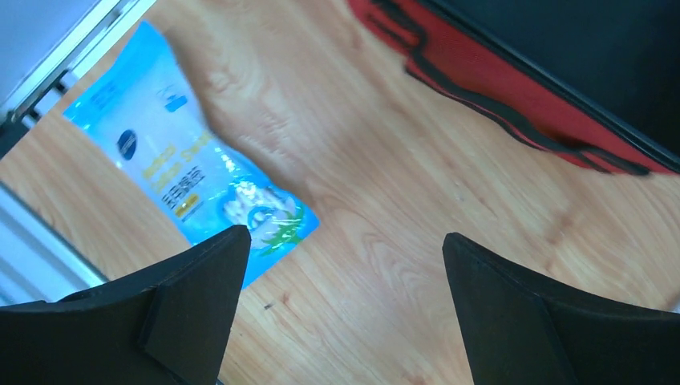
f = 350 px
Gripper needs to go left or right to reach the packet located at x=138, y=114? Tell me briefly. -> Left, as far as I can tell.
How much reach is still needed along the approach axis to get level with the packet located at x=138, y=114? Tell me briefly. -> About 108 mm.
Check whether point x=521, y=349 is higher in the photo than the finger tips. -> No.
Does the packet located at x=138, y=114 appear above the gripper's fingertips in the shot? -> Yes.
